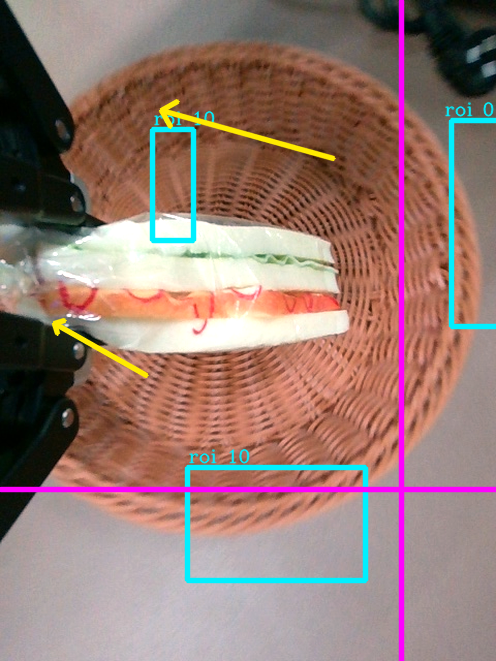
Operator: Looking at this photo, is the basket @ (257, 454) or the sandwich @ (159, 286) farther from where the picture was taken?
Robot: The basket.
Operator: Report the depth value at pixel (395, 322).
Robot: 245 mm.
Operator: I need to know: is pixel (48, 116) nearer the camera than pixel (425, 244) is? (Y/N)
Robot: Y.
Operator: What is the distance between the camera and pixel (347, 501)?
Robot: 248 mm.
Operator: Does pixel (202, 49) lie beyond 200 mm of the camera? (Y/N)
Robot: Y.
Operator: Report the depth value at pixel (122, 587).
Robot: 254 mm.
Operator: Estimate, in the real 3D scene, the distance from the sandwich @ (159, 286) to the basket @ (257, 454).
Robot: 152 mm.
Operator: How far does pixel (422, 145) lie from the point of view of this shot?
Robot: 224 mm.
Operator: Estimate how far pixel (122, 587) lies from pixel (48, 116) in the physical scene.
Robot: 267 mm.
